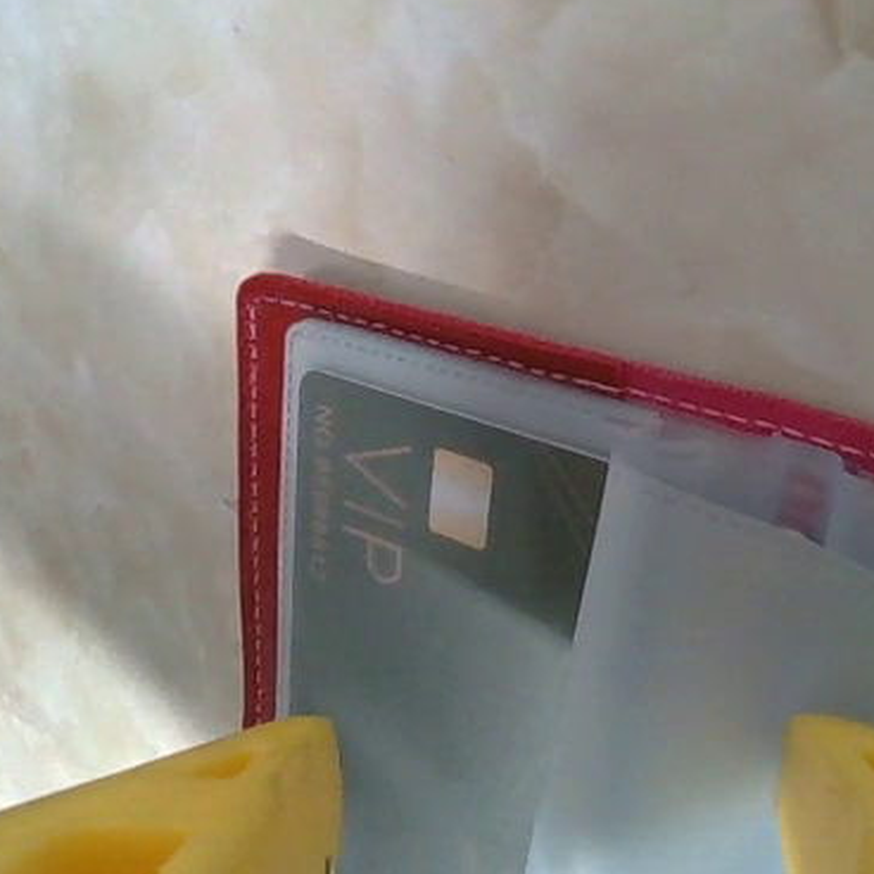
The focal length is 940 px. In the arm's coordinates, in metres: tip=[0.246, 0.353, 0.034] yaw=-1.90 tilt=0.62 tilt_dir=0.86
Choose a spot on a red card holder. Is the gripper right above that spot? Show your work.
Red card holder: pixel (276, 302)
Going straight down, the gripper lands at: (616, 711)
Offset right in the image ≈ -0.058 m
Offset up in the image ≈ 0.040 m
Image right, in the arm's axes = (cos(yaw), sin(yaw)) = (cos(-1.90), sin(-1.90)) = (-0.323, -0.946)
Image up, in the arm's axes = (-sin(yaw), cos(yaw)) = (0.946, -0.323)
Move = offset right × image right + offset up × image up = -0.058 × (-0.323, -0.946) + 0.040 × (0.946, -0.323) = (0.057, 0.042) m
Goal = tip + move = (0.246, 0.353) + (0.057, 0.042) = (0.303, 0.395) m
Distance to move = √(0.057² + 0.042²) = 0.071 m
Lined up (within 0.02 m)? 0.071 ≥ 0.02, so no
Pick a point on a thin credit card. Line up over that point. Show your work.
Thin credit card: pixel (445, 528)
Going straight down, the gripper lands at: (616, 711)
Offset right in the image ≈ -0.024 m
Offset up in the image ≈ 0.016 m
Image right, in the arm's axes = (cos(yaw), sin(yaw)) = (cos(-1.90), sin(-1.90)) = (-0.323, -0.946)
Image up, in the arm's axes = (-sin(yaw), cos(yaw)) = (0.946, -0.323)
Move = offset right × image right + offset up × image up = -0.024 × (-0.323, -0.946) + 0.016 × (0.946, -0.323) = (0.023, 0.018) m
Goal = tip + move = (0.246, 0.353) + (0.023, 0.018) = (0.269, 0.371) m
Distance to move = √(0.023² + 0.018²) = 0.029 m
Lined up already (within 0.02 m)? 0.029 ≥ 0.02, so no
